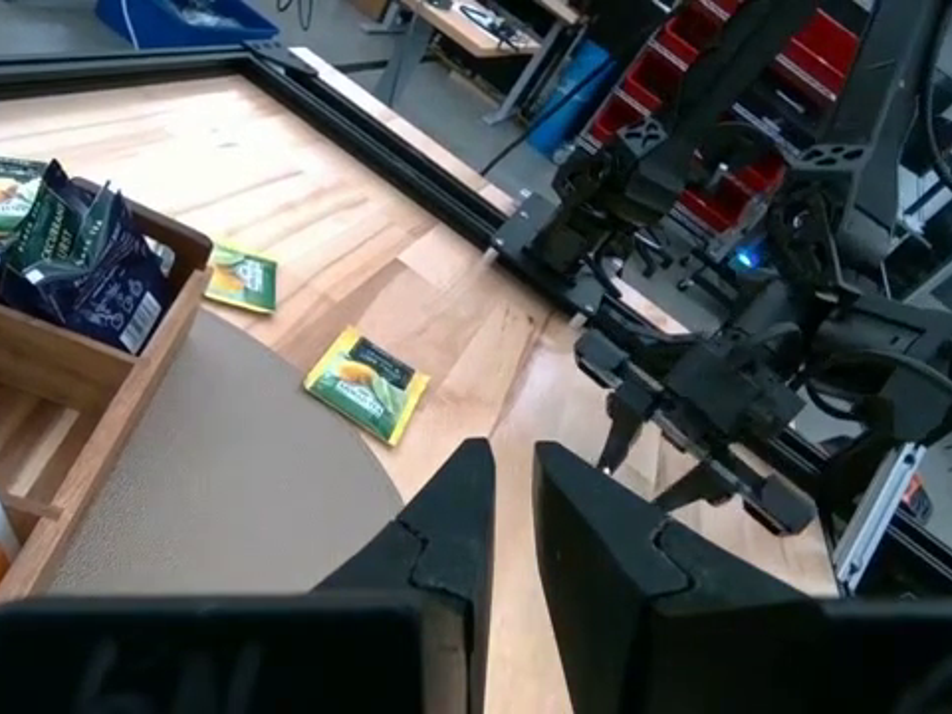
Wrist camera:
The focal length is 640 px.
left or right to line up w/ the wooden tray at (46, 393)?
To line up with the wooden tray at (46, 393), the gripper must shift left.

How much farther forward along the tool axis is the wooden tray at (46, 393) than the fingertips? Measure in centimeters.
Looking down the gripper's axis, the fingertips are behind the wooden tray at (46, 393) by 15.6 centimeters.

